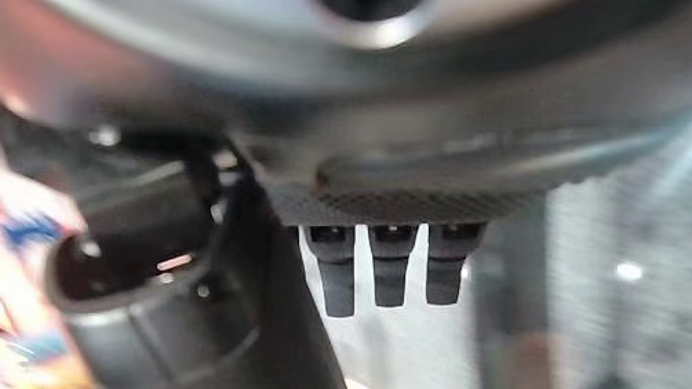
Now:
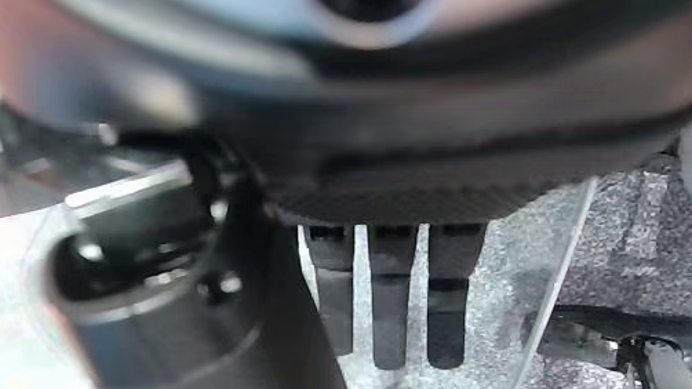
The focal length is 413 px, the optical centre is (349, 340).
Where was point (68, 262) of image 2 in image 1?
on the gripper
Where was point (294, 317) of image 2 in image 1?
on the gripper
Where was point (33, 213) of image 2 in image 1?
hidden
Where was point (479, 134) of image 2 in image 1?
on the gripper
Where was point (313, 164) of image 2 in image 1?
on the gripper
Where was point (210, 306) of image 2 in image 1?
on the gripper
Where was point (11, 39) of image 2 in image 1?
on the gripper
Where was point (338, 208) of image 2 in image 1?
on the gripper
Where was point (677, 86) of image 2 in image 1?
on the gripper
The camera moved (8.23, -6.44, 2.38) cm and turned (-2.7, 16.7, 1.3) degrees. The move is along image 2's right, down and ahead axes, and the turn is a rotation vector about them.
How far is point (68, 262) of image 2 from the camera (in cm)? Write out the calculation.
In image 1: it moves with the camera, so can't triangulate
Depth ≈ 5.0 cm
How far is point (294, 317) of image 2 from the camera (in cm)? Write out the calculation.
In image 1: it moves with the camera, so can't triangulate
Depth ≈ 5.9 cm
